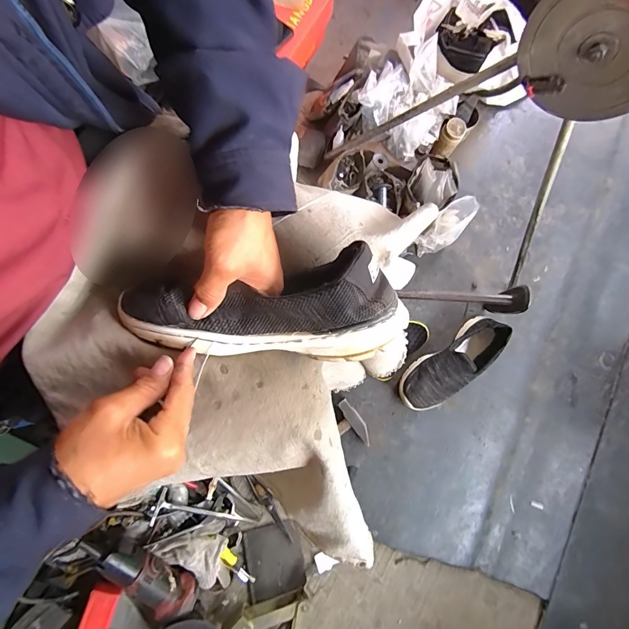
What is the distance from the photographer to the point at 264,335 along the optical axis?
319 mm

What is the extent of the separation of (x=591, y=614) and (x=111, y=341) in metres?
0.991

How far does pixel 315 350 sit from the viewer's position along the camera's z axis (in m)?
0.314

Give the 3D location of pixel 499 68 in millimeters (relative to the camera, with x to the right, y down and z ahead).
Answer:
(250, -332, 469)

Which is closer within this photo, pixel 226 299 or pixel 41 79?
pixel 41 79

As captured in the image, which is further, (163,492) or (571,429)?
(571,429)

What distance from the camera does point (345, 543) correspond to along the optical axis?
373mm

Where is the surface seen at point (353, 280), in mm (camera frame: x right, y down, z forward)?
(31, -27, 277)

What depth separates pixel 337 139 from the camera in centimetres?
72.8

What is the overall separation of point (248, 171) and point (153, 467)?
23.2 cm

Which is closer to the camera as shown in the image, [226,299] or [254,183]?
[254,183]

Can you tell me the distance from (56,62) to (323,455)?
35.4 cm

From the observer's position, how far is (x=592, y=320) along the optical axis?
2.537 ft

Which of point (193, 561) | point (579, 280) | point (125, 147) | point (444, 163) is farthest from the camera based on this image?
point (579, 280)

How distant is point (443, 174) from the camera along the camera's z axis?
26.61 inches

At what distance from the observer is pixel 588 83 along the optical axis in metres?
0.408

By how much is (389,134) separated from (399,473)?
69.9 centimetres

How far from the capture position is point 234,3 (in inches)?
9.70

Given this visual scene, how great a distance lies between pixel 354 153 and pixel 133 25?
0.452m

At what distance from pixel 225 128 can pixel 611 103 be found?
0.450 m

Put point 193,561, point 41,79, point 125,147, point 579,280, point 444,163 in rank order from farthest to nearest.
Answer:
point 579,280
point 444,163
point 193,561
point 125,147
point 41,79

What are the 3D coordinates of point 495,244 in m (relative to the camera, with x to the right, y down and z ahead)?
(0.412, -0.160, 0.794)

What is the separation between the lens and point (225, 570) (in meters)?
0.650
